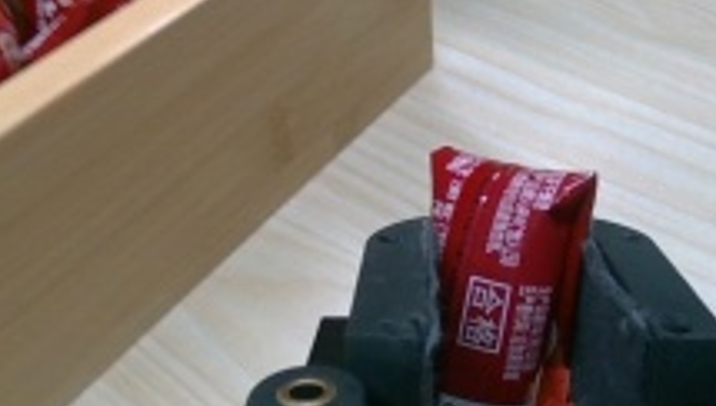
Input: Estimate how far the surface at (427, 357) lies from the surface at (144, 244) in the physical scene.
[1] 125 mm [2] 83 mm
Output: [1] 125 mm
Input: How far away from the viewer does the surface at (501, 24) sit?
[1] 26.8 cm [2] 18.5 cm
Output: [1] 26.8 cm
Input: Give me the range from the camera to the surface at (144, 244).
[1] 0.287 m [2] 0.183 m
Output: [2] 0.183 m
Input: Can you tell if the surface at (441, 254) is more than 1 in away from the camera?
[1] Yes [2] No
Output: [1] Yes
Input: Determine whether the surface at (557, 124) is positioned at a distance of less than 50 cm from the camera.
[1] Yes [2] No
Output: [1] Yes
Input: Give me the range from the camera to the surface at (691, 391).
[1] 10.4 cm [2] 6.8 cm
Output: [2] 6.8 cm
